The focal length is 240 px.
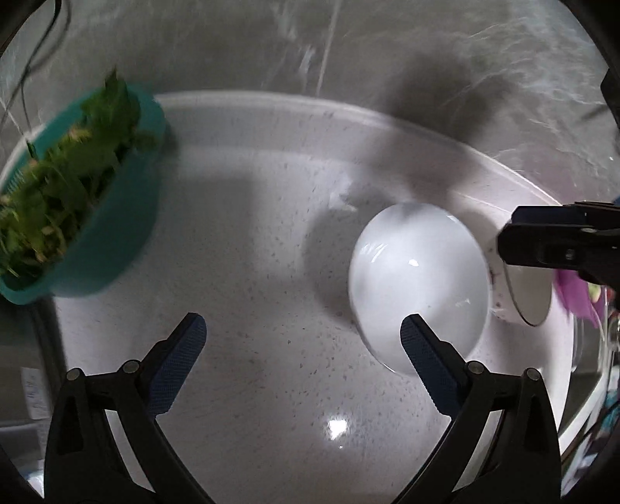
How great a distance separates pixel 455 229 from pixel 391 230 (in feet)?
0.183

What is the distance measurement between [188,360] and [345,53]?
246 millimetres

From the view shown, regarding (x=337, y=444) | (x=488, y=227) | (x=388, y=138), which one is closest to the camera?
(x=337, y=444)

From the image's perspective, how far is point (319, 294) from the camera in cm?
18.9

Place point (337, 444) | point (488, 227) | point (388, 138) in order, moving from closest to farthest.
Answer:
point (337, 444) → point (388, 138) → point (488, 227)

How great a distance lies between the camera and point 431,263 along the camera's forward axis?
18.0 centimetres

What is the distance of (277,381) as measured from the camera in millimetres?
162

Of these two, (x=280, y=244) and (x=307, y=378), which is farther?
(x=280, y=244)

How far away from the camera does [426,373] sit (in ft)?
0.243

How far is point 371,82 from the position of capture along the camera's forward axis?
0.580 ft

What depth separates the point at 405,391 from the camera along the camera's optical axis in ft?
0.559

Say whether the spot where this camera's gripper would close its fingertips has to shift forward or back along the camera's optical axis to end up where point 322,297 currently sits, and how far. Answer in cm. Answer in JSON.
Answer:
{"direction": "forward", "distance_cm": 5.8}

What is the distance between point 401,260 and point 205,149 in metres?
0.220

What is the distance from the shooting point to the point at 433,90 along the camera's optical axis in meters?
0.169

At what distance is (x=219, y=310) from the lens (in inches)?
6.87

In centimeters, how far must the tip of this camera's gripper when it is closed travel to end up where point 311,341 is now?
5.7

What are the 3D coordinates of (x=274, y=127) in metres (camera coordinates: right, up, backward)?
(-0.028, 0.120, -0.209)

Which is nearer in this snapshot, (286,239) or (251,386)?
(251,386)

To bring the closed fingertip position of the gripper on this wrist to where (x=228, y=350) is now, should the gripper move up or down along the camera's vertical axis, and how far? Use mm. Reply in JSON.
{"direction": "down", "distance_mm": 40}

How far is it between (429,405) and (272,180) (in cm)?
26.4

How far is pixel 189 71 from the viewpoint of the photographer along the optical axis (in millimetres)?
166

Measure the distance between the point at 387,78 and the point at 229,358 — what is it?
27.7 cm

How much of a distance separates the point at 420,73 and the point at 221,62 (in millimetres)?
187

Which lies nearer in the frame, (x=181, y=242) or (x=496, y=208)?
(x=181, y=242)

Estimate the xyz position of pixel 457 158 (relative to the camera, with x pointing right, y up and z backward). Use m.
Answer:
(0.172, 0.104, -0.213)

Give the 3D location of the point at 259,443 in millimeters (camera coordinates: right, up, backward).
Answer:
(-34, -152, -142)

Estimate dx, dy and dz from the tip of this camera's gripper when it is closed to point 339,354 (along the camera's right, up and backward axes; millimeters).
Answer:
(28, -46, -44)
